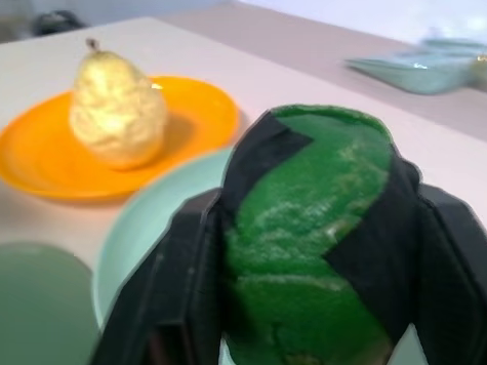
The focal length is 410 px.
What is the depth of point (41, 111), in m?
0.38
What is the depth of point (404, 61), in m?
0.43
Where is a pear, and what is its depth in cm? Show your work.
Position in the image: (119, 112)
Edges: (103, 162), (133, 65)
Span in pixels = sqrt((133 - 103)^2 + (162 - 65)^2) = 102 px
Actual span ≈ 7.4 cm
Distance from the camera = focal length * actual span / span in pixels = 410 * 7.4 / 102 = 29.7 cm
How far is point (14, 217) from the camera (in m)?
0.27
